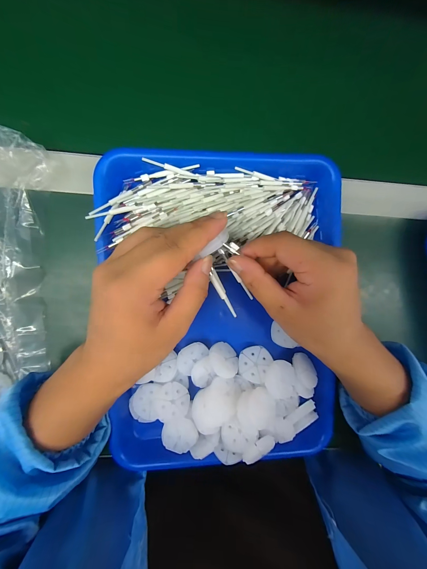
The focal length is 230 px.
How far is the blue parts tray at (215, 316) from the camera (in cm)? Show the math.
Edge pixels: (205, 150), (205, 466)
Real size ≈ 34.2 cm
Apparent size = 466 - 150 = 316 px
Distance = focal length × real size / apparent size = 230 × 34.2 / 316 = 24.9 cm
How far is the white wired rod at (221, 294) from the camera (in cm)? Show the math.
Edge pixels: (211, 268), (236, 317)
Real size ≈ 4.9 cm
Apparent size = √((236 - 211)² + (317 - 268)²) = 55 px
Distance = focal length × real size / apparent size = 230 × 4.9 / 55 = 20.5 cm
